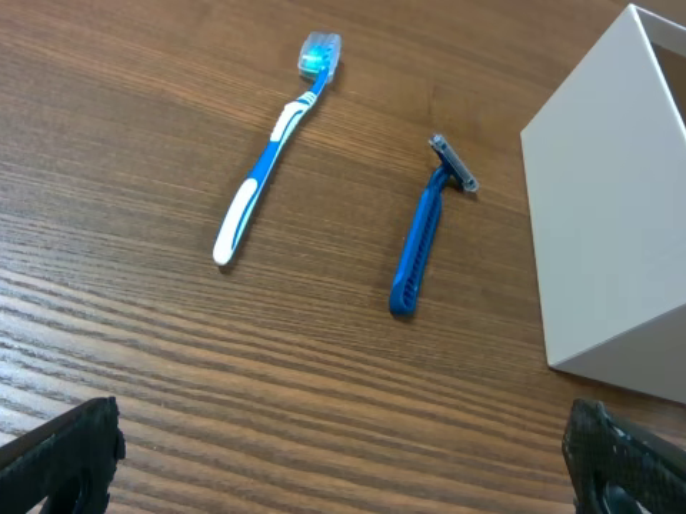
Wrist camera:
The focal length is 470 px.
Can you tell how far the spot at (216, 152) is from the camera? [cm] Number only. 24.9
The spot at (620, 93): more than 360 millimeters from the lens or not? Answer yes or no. no
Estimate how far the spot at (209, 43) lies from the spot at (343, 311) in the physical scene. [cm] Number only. 19.5
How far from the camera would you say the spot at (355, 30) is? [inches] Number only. 13.8
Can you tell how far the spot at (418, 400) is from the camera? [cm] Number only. 21.1
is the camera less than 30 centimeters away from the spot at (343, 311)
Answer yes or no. yes
